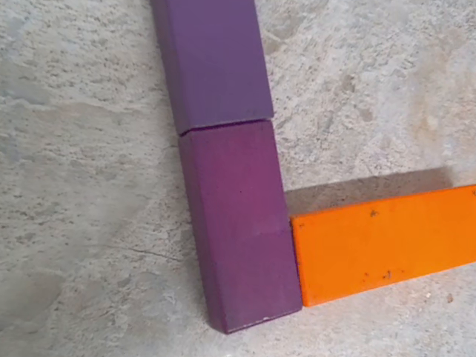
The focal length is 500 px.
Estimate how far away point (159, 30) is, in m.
0.149
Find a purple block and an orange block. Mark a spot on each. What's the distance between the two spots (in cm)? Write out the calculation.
Purple block: at (229, 157), depth ≈ 14.9 cm
Orange block: at (368, 247), depth ≈ 17.1 cm
Gap across the image ≈ 5.3 cm
Depth gap = 17.1 - 14.9 = 2.2 cm
Straight-line distance = √(gap across the image² + depth gap²) = √(5.3² + 2.2²) = 5.7 cm
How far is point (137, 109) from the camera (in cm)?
15.0
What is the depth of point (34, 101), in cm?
13.8
